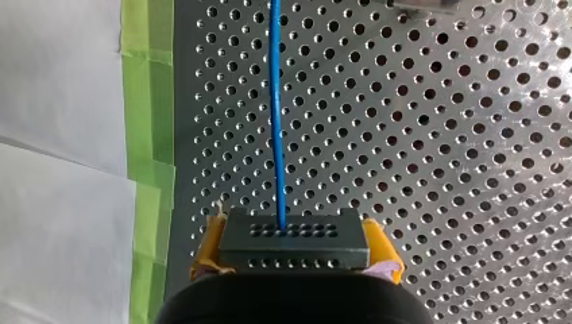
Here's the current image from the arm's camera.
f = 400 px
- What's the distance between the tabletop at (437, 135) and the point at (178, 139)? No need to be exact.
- 23 centimetres.
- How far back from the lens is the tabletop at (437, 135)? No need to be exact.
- 32 centimetres.
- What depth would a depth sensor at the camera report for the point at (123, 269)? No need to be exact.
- 45 centimetres.
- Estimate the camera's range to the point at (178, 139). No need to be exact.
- 38 centimetres.
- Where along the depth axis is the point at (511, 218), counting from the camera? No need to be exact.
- 32 centimetres.
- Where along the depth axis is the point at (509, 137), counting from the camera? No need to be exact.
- 31 centimetres.
